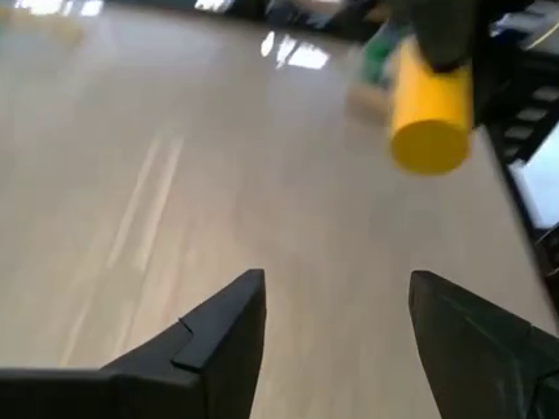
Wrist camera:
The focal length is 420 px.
**What is the distance between the camera and the point at column 215, row 94?
(A) 44.7 inches (B) 22.0 inches (C) 90.7 inches**
B

**Tell me which of the point at column 288, row 418 and the point at column 153, row 13 is more distant from the lens.
(A) the point at column 288, row 418 (B) the point at column 153, row 13**
B

**distance from camera to the point at column 502, row 388?
(A) 1.2 inches (B) 0.5 inches (C) 2.5 inches (D) 5.5 inches**
C

